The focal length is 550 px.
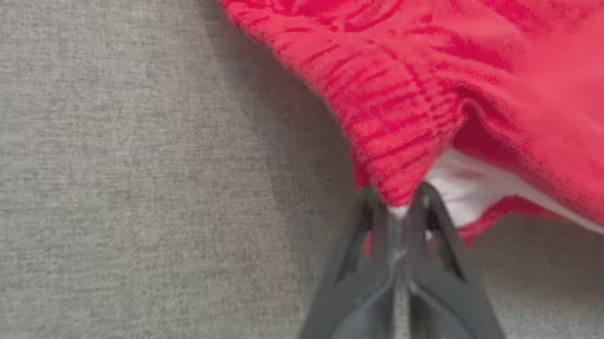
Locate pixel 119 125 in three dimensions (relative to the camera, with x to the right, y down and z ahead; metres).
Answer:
(-0.048, -0.012, 0.160)

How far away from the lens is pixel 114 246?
14.5cm

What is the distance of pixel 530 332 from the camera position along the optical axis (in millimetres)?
157

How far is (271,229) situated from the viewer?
15.6 centimetres

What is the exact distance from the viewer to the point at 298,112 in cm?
17.4

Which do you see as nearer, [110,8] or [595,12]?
[110,8]

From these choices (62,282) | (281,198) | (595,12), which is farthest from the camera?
(595,12)

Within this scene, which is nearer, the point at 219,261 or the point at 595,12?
the point at 219,261

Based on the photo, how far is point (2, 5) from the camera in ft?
0.56

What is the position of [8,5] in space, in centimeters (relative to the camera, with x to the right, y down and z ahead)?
(-8.2, -4.7, 17.0)

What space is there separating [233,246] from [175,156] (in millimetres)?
30

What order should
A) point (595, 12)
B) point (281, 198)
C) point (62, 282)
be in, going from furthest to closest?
point (595, 12) → point (281, 198) → point (62, 282)

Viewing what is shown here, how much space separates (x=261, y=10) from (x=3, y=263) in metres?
0.09

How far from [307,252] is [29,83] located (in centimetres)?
8.7

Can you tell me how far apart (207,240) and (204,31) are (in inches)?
2.74

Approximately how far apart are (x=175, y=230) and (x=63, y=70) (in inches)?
2.18

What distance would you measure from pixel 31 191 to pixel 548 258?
151 millimetres

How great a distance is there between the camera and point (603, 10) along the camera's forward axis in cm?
21.7

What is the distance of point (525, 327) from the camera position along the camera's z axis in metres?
0.16

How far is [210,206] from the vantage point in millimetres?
155

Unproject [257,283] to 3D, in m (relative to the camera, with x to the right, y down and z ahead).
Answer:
(-0.011, 0.030, 0.148)

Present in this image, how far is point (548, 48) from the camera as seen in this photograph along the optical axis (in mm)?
195

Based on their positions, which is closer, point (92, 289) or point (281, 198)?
point (92, 289)
